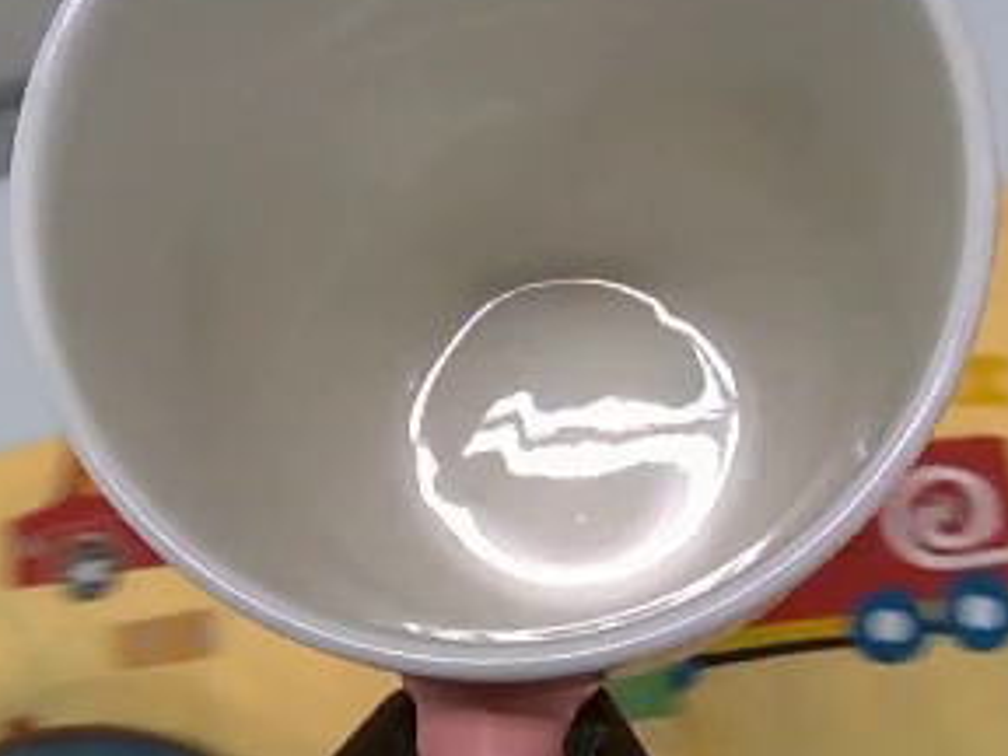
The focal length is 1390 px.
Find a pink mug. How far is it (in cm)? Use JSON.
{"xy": [502, 187], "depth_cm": 15.1}
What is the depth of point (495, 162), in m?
0.148
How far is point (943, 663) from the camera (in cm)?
31.4
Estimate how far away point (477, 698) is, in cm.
12.2
